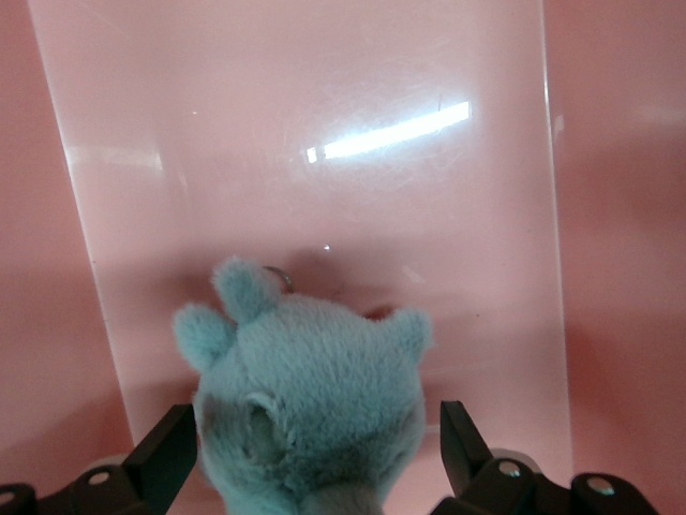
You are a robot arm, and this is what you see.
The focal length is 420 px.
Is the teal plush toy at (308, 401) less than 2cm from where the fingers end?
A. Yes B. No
B
